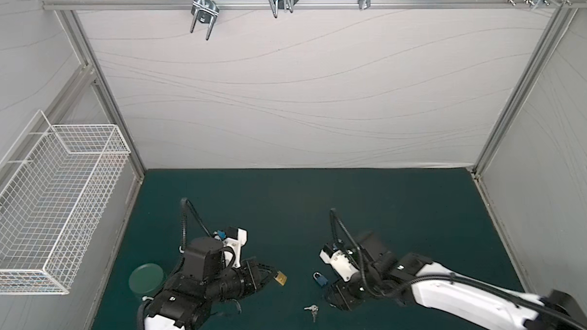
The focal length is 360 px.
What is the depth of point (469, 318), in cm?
53.5
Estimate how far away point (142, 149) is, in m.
1.191
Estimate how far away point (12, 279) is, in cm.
56.8
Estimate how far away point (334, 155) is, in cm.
124.7
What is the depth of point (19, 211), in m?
0.682
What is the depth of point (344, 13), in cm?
87.4
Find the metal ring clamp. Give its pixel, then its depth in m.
(364, 0), 0.797 m
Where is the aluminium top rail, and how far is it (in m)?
(51, 0), 0.789 m
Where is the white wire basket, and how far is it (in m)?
(31, 227), 0.698 m
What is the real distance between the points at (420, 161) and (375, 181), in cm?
17.0
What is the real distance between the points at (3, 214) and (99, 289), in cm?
42.1
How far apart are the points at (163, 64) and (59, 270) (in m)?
0.610
